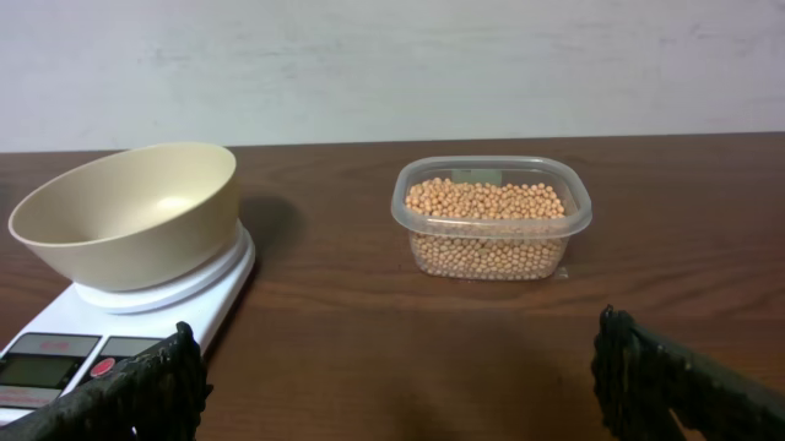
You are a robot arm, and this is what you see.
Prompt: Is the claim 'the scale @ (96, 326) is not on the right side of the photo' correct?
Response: yes

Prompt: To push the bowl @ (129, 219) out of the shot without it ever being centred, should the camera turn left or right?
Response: right

